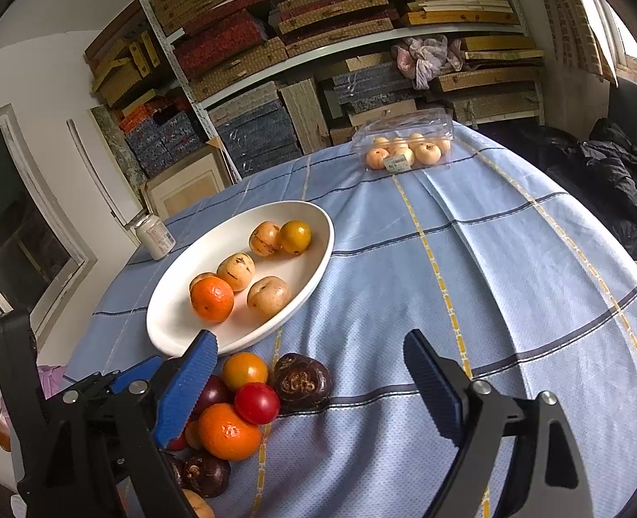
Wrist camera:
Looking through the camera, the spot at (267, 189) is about 54.6 cm away.
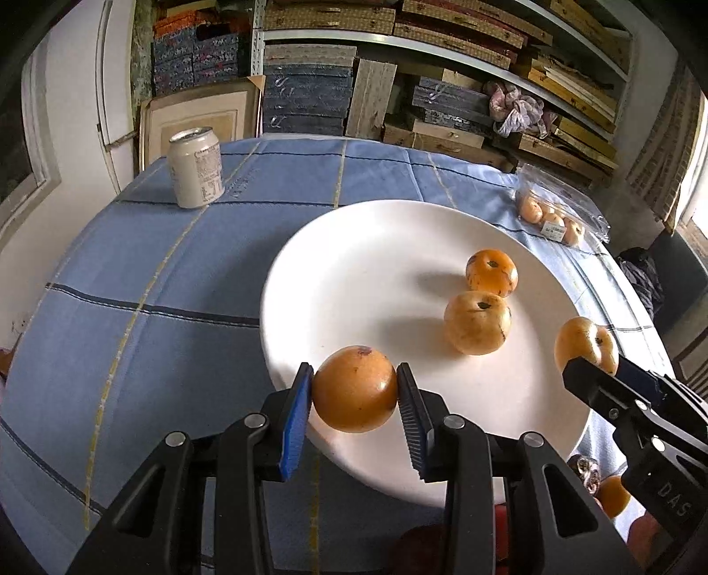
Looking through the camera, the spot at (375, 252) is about 23.0 cm away.
